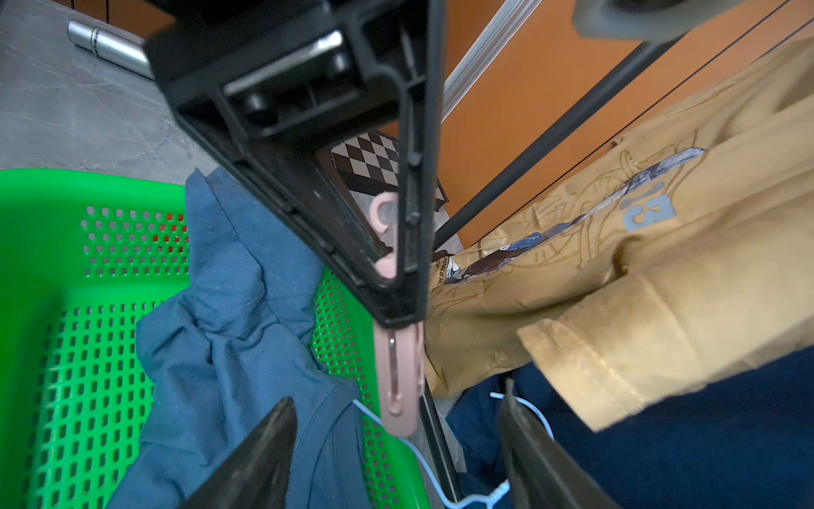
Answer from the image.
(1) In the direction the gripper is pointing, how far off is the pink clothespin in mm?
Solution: About 8 mm.
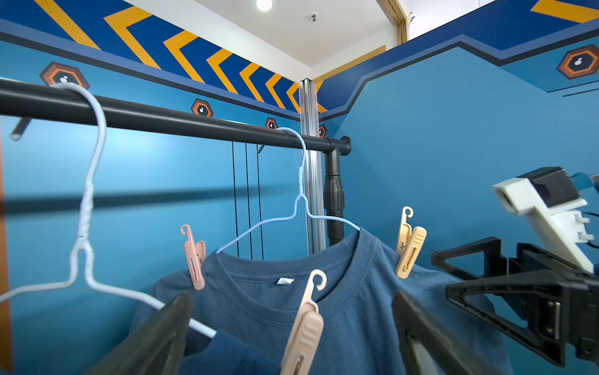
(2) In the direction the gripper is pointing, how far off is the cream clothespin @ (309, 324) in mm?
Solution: About 12 mm.
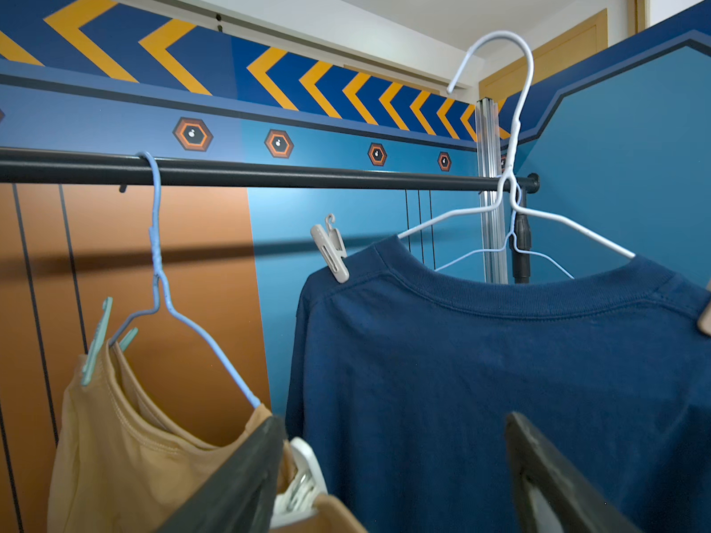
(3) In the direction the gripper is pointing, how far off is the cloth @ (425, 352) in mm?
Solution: About 127 mm.
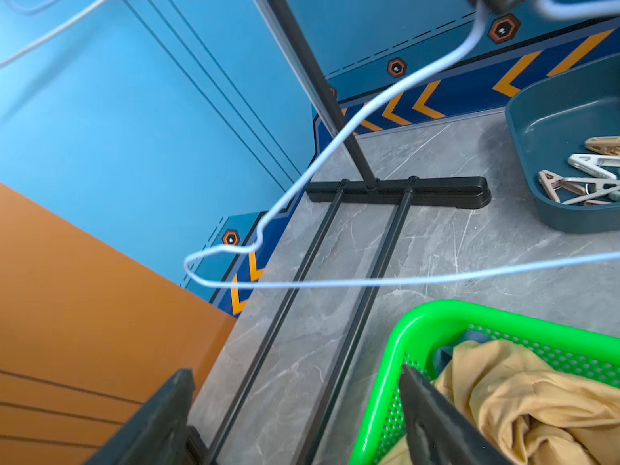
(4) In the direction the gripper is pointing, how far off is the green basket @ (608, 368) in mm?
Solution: About 80 mm.
